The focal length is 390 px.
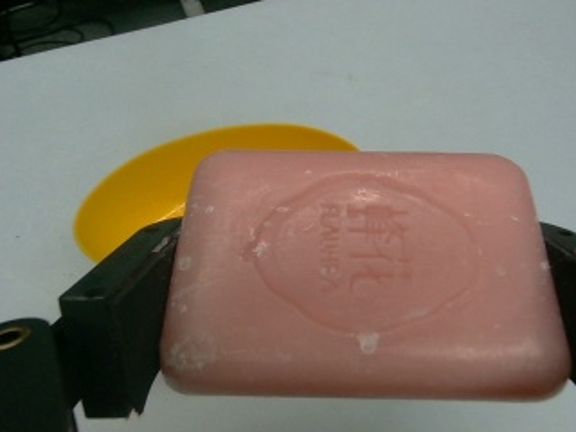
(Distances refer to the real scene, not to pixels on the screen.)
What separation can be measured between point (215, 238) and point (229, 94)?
226 millimetres

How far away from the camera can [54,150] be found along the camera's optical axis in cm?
26.1

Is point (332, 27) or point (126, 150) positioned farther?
point (332, 27)

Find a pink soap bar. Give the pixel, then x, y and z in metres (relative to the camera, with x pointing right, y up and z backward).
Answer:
(362, 270), at (0.014, -0.010, -0.074)

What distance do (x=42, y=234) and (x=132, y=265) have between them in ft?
0.622

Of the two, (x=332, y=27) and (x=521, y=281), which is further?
(x=332, y=27)

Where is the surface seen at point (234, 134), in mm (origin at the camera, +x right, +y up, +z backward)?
(-25, 39, -190)

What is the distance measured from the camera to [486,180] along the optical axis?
0.266 ft

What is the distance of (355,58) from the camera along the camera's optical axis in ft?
0.987

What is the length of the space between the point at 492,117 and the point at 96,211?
0.252 metres

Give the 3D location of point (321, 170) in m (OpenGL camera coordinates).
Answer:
(0.007, 0.010, -0.084)

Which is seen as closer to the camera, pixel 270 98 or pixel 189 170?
pixel 189 170

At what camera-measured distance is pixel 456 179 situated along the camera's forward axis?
8.1 centimetres

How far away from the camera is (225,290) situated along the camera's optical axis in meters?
0.074

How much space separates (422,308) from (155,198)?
153 millimetres

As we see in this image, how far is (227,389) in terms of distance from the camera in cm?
7.0

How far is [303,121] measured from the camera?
0.267 meters

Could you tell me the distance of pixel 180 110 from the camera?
0.907 feet
